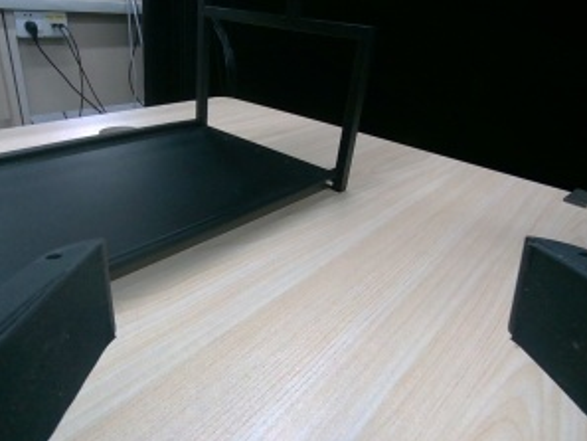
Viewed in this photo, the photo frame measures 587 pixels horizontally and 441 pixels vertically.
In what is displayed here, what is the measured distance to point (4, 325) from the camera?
5.9 centimetres

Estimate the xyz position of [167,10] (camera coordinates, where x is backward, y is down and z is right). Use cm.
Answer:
(-139.4, -69.0, -41.7)

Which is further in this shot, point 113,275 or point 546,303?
point 113,275

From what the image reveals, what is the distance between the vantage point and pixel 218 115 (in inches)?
23.66

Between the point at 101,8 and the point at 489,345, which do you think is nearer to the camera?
the point at 489,345

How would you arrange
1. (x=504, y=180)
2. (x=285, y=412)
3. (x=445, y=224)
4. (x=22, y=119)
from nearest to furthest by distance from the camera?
(x=285, y=412) < (x=445, y=224) < (x=504, y=180) < (x=22, y=119)

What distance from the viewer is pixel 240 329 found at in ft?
0.72

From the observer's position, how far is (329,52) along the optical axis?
113.0 centimetres

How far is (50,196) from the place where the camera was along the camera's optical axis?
1.038 feet

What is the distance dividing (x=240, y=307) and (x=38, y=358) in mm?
175

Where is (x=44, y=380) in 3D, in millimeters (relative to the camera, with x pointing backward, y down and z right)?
(-66, 25, -40)

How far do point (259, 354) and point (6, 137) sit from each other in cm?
40.4

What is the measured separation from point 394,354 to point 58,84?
1.73m

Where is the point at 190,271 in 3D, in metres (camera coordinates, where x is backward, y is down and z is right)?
(-0.262, 0.032, -0.063)

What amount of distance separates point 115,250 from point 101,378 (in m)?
0.10

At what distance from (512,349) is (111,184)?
303 millimetres

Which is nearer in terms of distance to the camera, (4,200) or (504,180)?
(4,200)

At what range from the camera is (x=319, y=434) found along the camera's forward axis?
0.17m

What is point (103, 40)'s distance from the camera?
1.62 metres

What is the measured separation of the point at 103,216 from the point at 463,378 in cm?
24.7

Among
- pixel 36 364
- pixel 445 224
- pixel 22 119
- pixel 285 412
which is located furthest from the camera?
pixel 22 119

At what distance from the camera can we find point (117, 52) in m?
1.68

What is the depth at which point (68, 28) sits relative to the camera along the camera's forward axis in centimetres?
150.2
